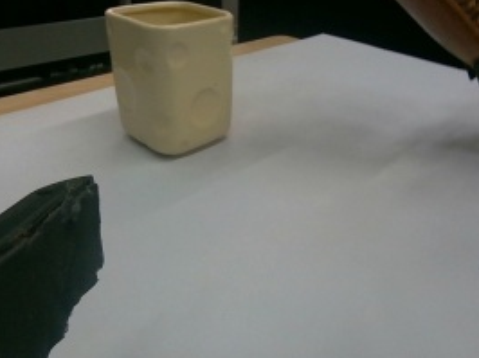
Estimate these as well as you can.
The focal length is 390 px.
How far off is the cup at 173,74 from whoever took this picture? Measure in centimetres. It's roughly 29.1 centimetres from the lens.
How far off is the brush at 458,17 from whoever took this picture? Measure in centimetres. It's roughly 28.4 centimetres from the lens.
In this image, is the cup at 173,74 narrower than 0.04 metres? no
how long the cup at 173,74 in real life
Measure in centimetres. My estimate is 14.0 centimetres.
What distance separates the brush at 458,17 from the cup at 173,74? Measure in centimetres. Estimated: 21.3 centimetres.
